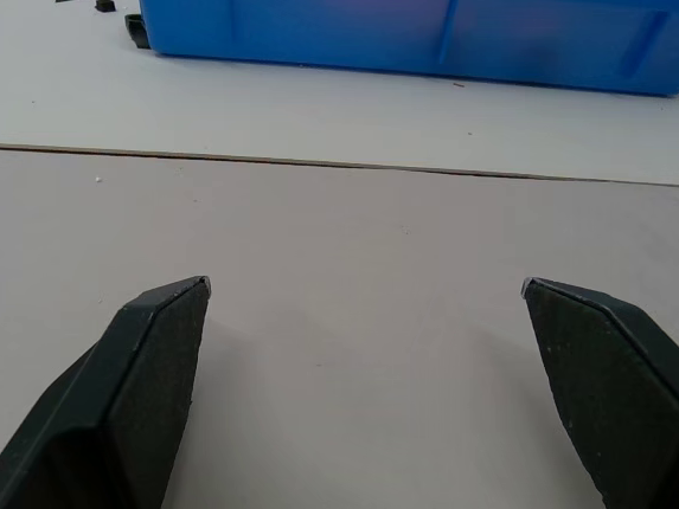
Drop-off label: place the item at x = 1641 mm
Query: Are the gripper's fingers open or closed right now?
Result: Open, with a wide gap
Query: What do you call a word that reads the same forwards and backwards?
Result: A palindrome
Query: For the spot at (645, 387) and the spot at (264, 167), whose distance to the camera is larger?
Result: The spot at (264, 167).
Query: So how far is the blue bin at (422, 37) from the spot at (225, 186)?
Result: Approx. 15.8 cm.
Query: Tell me whether the spot at (225, 186) is closer to the camera than the spot at (604, 398). Reply YES or NO.
Result: NO.
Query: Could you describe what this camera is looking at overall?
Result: The view shows a mostly bare, pale surface with a thin dark seam running across it and a few tiny specks scattered about. Two dark gripper fingers reach in from the lower left and lower right, and part of a blue plastic container is visible along the top edge.
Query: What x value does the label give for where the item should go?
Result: The label gives an x value of 1641 mm.
Query: Tell me if the blue bin at (422, 37) is farther away than the spot at (238, 466). Reply YES or NO.
Result: YES.
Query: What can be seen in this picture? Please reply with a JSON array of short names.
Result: ["blue plastic container", "pale surface", "two dark gripper fingers", "small black objects", "tiny specks of debris"]
